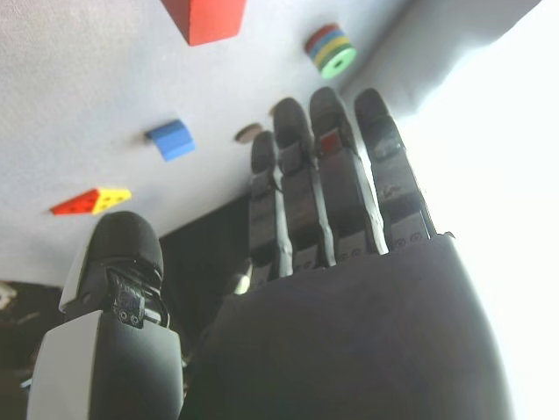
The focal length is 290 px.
measured depth of the spot at pixel (x=141, y=37)	201 mm
the spot at pixel (x=8, y=235) camera range	319 mm
the spot at pixel (x=47, y=50) depth estimate	174 mm
the spot at pixel (x=19, y=135) depth (from camera)	216 mm
